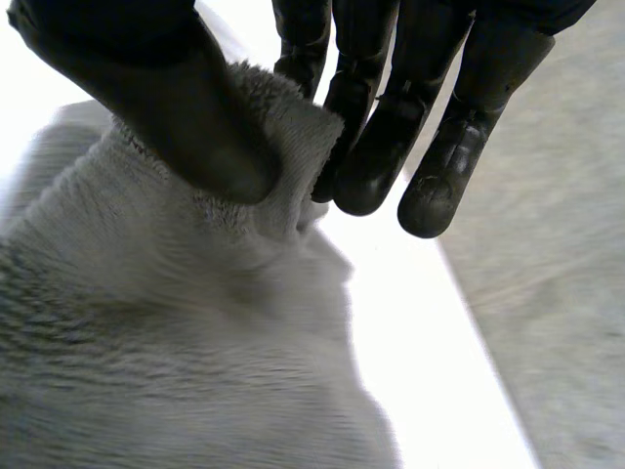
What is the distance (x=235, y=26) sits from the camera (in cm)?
39.5

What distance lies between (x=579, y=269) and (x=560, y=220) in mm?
71

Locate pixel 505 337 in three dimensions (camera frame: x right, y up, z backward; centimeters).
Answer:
(28.2, -15.3, -54.9)

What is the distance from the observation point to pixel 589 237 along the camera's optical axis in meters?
0.51

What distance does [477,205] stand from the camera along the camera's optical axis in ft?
2.01

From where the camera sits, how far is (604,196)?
509 millimetres

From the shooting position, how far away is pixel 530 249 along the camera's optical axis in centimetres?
55.1

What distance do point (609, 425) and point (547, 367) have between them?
84 millimetres

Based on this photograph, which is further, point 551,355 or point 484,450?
point 551,355

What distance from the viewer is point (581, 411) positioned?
1.569ft

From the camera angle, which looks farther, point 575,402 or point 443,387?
point 575,402

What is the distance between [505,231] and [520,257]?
0.149 feet

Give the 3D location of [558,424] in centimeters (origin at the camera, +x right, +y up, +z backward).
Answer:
(32.0, -24.8, -49.0)

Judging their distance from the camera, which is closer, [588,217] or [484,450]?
[484,450]

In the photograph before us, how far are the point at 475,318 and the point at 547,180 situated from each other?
228mm

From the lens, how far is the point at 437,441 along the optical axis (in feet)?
1.05

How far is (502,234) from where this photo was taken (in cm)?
58.0

